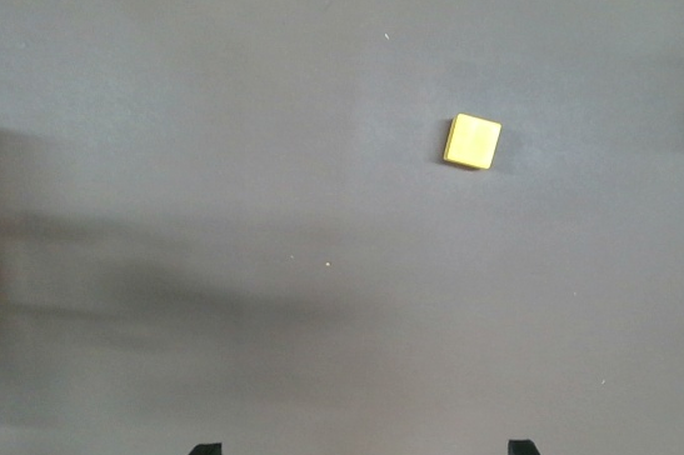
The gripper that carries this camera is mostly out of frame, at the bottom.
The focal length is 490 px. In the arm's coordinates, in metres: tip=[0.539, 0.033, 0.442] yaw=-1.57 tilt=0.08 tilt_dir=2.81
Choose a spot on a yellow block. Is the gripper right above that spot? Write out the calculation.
Yellow block: at (474, 135)
Where the gripper would land: (395, 253)
Gap right in the picture ≈ 0.088 m
Gap up in the picture ≈ 0.137 m
Picture right, in the arm's axes = (cos(yaw), sin(yaw)) = (cos(-1.57), sin(-1.57)) = (0.001, -1.000)
Picture up, in the arm's axes = (-sin(yaw), cos(yaw)) = (1.000, 0.001)
Move = gap right × picture right + gap up × picture up = 0.088 × (0.001, -1.000) + 0.137 × (1.000, 0.001) = (0.137, -0.088) m
Target = tip + move = (0.539, 0.033) + (0.137, -0.088) = (0.676, -0.055) m
Length of the move = √(0.137² + (-0.088)²) = 0.163 m
Lined up (within 0.02 m)? 0.163 ≥ 0.02, so no
